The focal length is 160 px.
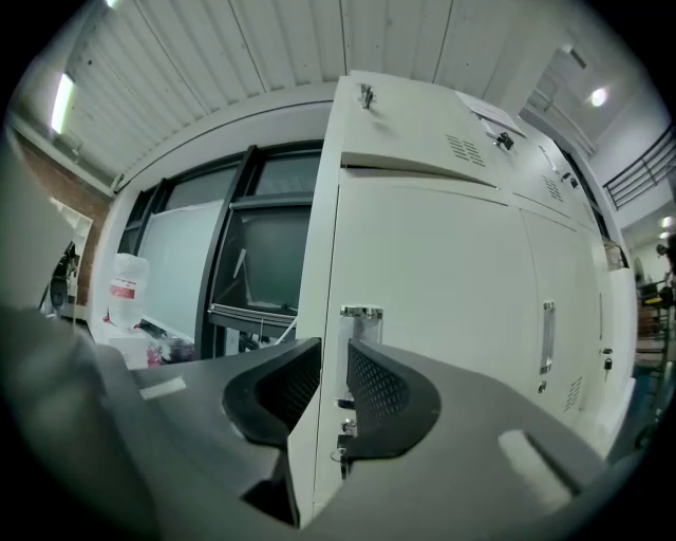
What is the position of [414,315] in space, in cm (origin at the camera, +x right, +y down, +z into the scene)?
(7.6, 4.9, 14.8)

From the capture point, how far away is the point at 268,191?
50.14 inches

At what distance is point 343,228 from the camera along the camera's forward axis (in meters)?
0.18

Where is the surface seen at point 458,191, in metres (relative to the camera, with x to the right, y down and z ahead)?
(0.166, -0.104, 0.177)

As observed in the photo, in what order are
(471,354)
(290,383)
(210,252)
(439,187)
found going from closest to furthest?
1. (290,383)
2. (471,354)
3. (439,187)
4. (210,252)

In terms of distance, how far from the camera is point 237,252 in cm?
111.3

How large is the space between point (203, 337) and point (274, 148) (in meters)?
1.70

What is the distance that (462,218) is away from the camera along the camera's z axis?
0.17 m

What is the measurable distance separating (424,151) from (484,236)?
0.468 feet

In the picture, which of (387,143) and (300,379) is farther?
(387,143)

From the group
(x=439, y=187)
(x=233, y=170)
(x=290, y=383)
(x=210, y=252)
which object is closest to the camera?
(x=290, y=383)

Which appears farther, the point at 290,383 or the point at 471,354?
the point at 471,354

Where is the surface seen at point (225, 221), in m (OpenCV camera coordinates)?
(-0.850, -0.344, 1.035)

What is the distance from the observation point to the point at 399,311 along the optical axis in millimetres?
150

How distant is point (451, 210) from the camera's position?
0.559 ft

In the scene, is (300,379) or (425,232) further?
(425,232)

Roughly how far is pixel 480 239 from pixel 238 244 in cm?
136.1

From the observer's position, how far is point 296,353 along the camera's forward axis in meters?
0.09

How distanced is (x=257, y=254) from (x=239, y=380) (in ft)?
3.92

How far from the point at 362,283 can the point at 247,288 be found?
1.13 metres

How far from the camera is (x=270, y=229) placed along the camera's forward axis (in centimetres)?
110.6

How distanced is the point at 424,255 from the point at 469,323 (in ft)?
0.30

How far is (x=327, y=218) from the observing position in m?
0.18
